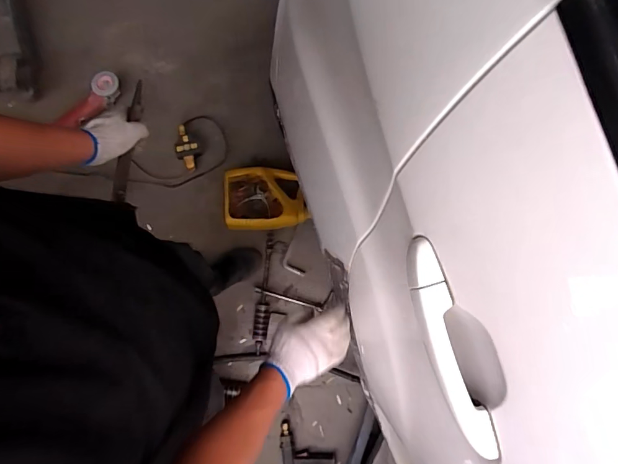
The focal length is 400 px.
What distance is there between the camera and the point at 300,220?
1.375 meters

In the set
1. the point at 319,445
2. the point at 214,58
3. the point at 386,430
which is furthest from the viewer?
the point at 214,58

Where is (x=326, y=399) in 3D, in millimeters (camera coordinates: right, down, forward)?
(58, 550, 1328)

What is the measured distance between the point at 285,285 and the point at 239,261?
177mm

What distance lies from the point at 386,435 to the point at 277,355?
1.460ft

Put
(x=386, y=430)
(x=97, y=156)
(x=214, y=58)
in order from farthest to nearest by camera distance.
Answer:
(x=214, y=58), (x=386, y=430), (x=97, y=156)

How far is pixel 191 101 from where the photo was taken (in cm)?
151.7

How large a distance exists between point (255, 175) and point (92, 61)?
0.910 metres

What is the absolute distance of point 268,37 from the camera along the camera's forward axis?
1587 millimetres

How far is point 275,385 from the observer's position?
1.762 ft

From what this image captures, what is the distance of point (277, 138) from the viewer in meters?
1.485

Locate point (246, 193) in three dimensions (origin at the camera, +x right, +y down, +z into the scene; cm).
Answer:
(-22.4, -13.9, 144.9)

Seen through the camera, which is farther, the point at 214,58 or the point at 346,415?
the point at 214,58

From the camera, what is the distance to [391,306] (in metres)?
0.663

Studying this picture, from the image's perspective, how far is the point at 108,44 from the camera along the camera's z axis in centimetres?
182.4

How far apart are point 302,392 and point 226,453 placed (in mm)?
974

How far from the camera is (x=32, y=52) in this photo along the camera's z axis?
4.824 feet

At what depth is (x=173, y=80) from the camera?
1559 mm

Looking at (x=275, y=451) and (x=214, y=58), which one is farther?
(x=214, y=58)

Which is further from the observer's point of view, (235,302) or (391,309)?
(235,302)

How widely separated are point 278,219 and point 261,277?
0.210m

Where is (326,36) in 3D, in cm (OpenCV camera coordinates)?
(2.4, -26.8, 55.5)

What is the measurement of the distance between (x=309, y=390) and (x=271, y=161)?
80.4 centimetres
